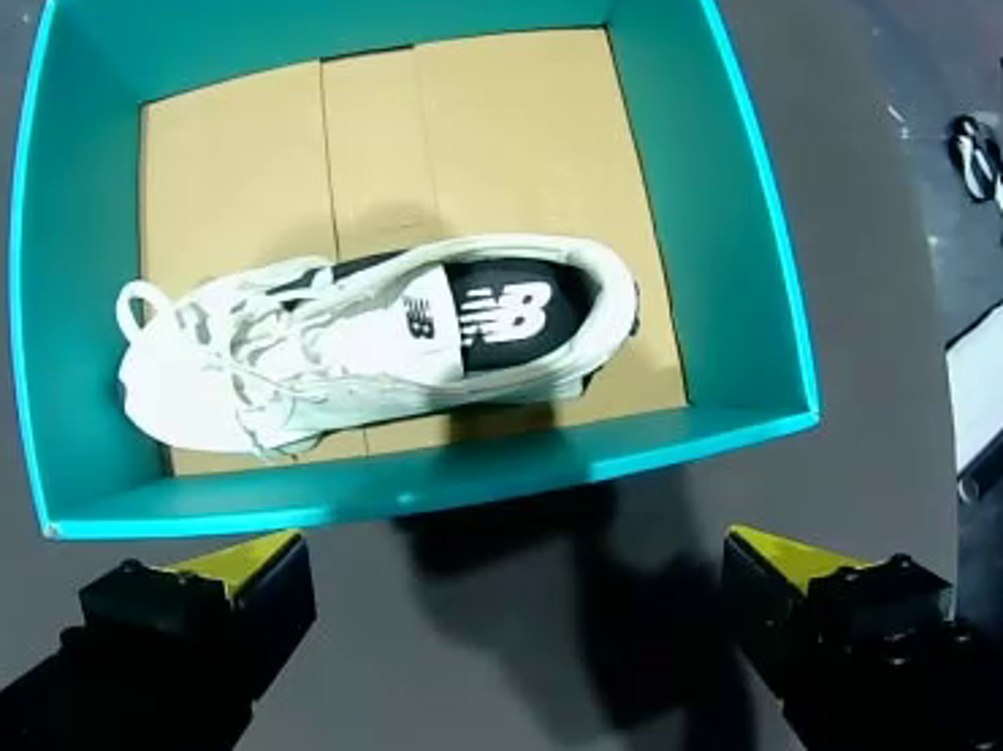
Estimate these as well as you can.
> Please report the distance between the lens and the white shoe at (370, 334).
approximately 26.1cm
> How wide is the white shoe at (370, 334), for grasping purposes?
approximately 7.6cm
